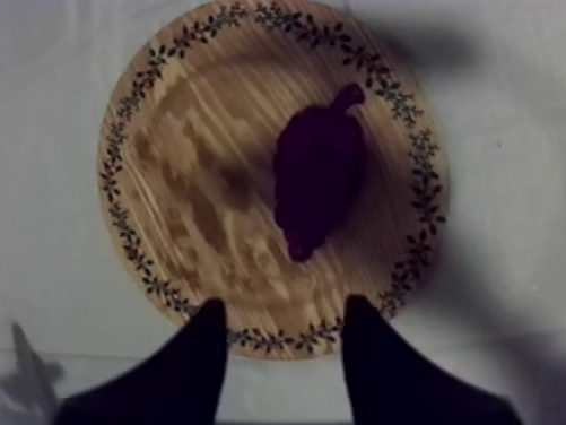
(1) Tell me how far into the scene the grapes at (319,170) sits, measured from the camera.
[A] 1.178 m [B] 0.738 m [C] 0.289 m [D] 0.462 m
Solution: [C] 0.289 m
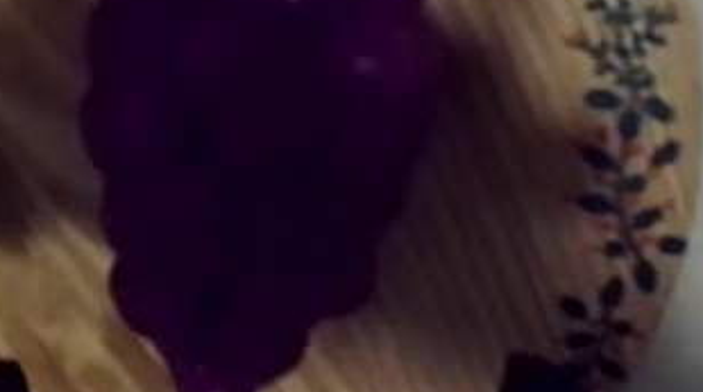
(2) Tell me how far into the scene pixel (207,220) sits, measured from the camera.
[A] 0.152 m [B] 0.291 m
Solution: [A] 0.152 m
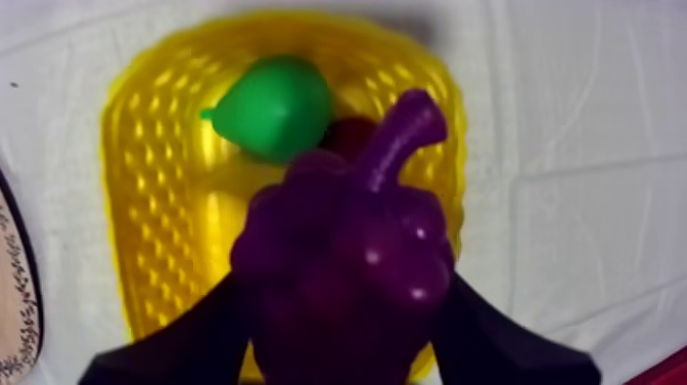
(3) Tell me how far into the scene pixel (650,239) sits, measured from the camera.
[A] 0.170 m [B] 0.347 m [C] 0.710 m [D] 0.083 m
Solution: [B] 0.347 m
